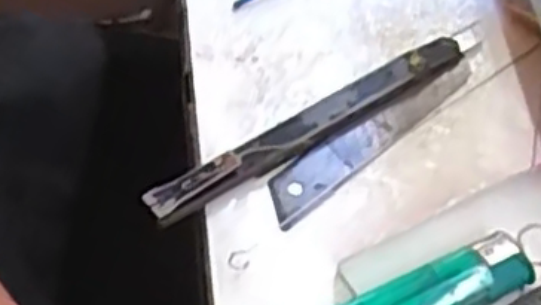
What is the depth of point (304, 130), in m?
0.302
